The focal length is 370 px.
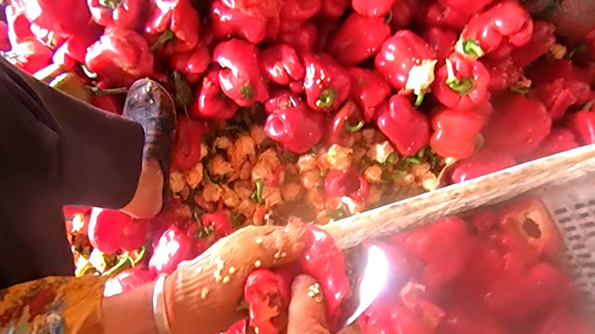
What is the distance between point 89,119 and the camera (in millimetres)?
424

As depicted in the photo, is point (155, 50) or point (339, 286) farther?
point (155, 50)

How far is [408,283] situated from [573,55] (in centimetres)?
65.7

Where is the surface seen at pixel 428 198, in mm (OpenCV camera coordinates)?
(156, 38, 439)

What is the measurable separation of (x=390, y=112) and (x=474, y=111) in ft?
0.516

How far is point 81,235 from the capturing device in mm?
695

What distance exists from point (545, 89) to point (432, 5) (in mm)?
290

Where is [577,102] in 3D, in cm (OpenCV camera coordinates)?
(58.5, -13.4, 77.3)

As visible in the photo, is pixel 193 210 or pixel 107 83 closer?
pixel 107 83

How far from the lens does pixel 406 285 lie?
620 millimetres

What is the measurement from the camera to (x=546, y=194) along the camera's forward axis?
0.693 metres

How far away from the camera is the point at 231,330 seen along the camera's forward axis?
24.83 inches

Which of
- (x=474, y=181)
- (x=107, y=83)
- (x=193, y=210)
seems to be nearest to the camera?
(x=474, y=181)

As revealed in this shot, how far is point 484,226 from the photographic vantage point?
732 millimetres

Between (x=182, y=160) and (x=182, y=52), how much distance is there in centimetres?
19.0

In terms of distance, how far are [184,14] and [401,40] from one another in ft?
1.245

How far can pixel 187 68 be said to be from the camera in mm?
655

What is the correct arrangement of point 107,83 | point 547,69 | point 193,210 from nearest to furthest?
point 107,83, point 193,210, point 547,69

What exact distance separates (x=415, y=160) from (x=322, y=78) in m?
0.267

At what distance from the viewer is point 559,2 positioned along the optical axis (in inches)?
26.68

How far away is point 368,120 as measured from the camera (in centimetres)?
68.5

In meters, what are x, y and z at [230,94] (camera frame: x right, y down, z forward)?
(-0.116, -0.127, 0.646)

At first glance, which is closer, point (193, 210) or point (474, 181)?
point (474, 181)
